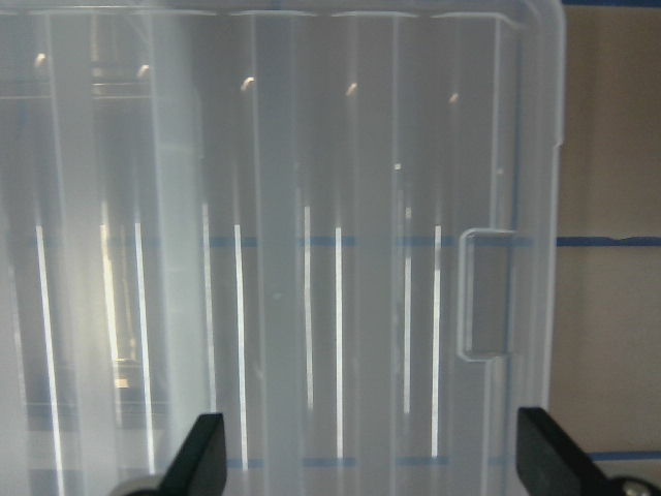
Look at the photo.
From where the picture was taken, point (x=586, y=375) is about 20 inches away.
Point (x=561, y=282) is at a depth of 20 inches.
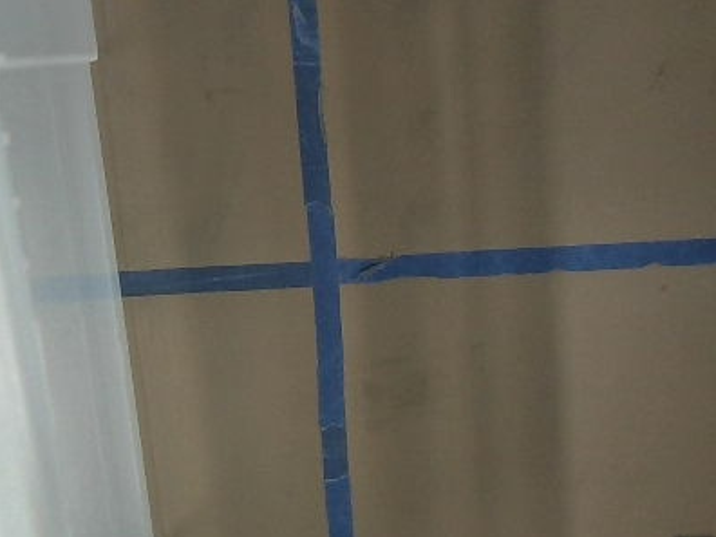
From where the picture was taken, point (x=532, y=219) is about 12 inches away.
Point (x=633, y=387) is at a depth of 13 inches.
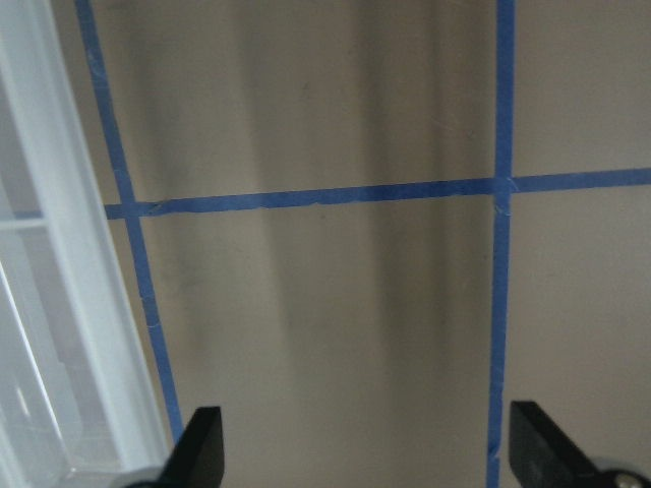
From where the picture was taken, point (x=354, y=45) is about 11 inches away.
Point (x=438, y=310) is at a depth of 12 inches.
